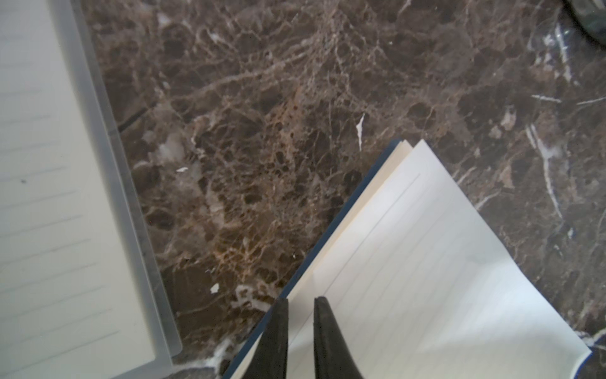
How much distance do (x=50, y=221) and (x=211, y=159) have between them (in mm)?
59

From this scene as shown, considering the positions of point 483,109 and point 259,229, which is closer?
point 259,229

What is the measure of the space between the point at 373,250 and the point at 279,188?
5.9 cm

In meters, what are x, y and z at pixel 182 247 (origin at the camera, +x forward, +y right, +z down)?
(0.093, -0.052, 0.024)

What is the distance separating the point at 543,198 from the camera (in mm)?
149

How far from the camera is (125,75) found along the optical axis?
0.285 ft

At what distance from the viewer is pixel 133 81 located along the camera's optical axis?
0.288 ft

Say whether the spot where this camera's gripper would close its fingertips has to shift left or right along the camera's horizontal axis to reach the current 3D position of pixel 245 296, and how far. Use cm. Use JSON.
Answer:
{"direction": "left", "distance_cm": 2.6}

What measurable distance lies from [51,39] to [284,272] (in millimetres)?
123

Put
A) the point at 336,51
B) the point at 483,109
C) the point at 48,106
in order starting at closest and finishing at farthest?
the point at 48,106 < the point at 336,51 < the point at 483,109

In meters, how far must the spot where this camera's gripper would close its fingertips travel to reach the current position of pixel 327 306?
0.014

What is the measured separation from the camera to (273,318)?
80 millimetres

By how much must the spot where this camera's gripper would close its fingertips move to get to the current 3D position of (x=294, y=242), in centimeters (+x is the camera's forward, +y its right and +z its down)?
(1.0, -0.3, -2.6)

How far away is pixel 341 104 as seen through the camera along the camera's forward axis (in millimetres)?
111

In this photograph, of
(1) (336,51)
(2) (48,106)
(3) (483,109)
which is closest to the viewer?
(2) (48,106)

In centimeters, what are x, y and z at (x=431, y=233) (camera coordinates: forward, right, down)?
(12.3, 7.6, 2.4)

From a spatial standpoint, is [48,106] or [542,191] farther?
[542,191]

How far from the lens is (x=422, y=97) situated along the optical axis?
0.123 meters

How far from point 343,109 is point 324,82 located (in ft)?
0.052

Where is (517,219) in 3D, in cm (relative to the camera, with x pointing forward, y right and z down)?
(14.3, 14.6, 2.0)

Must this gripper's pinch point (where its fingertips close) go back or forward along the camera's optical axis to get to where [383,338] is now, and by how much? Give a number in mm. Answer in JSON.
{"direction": "forward", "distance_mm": 21}

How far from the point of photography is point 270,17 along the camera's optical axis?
101 mm

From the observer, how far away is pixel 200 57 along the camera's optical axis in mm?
94

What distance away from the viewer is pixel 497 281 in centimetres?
13.6

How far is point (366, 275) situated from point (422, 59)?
11.8cm

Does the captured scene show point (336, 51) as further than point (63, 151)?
Yes

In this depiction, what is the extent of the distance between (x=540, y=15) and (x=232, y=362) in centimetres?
27.5
